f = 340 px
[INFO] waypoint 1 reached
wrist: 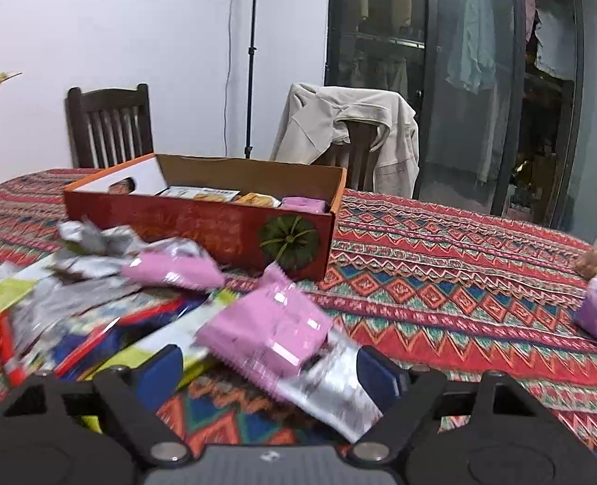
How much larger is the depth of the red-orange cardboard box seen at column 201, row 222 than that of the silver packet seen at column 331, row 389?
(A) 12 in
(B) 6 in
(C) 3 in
B

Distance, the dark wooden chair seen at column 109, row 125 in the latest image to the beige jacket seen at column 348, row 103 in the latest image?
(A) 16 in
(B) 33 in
B

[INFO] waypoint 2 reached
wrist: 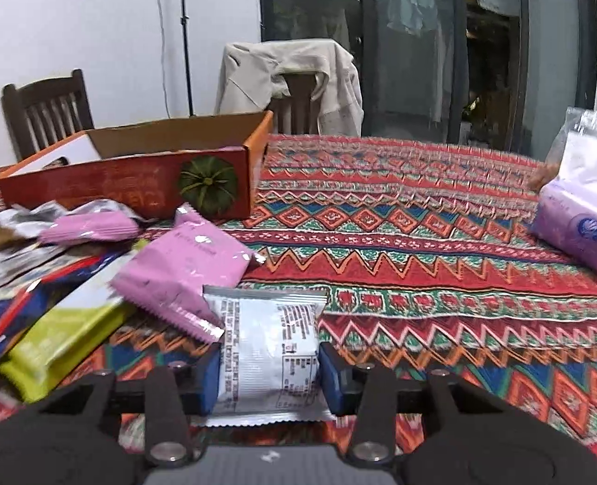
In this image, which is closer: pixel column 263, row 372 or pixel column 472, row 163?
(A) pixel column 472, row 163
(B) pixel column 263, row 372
B

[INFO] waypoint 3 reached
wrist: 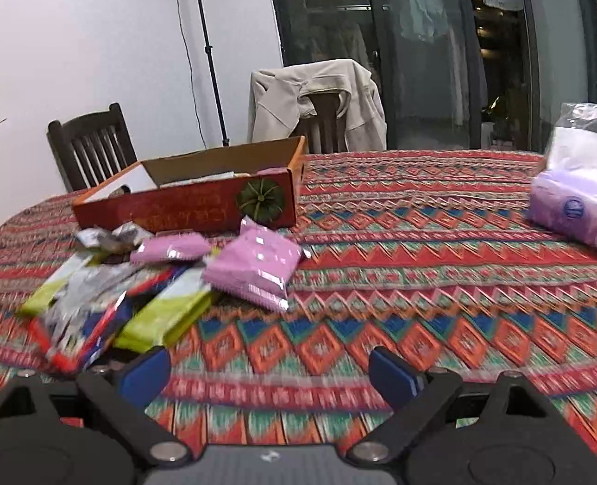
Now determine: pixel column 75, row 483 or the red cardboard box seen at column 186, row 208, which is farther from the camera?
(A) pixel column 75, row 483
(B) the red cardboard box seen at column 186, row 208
B

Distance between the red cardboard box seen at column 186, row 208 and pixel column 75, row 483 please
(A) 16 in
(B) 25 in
A

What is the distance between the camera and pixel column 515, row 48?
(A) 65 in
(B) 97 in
B

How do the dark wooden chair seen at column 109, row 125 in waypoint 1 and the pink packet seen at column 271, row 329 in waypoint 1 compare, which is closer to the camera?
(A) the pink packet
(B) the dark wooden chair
A

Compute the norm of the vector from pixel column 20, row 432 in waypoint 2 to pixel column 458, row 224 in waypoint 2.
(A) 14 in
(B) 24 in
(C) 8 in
A

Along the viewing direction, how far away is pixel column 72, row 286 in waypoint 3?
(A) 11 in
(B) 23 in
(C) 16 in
A

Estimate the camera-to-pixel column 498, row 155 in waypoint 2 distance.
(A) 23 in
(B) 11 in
A

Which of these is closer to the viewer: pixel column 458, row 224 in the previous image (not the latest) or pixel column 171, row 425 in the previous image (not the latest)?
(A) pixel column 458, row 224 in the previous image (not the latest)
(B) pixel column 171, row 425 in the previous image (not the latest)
B

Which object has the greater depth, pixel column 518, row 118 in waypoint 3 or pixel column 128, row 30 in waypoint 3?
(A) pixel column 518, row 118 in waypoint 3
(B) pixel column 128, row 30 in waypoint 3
A

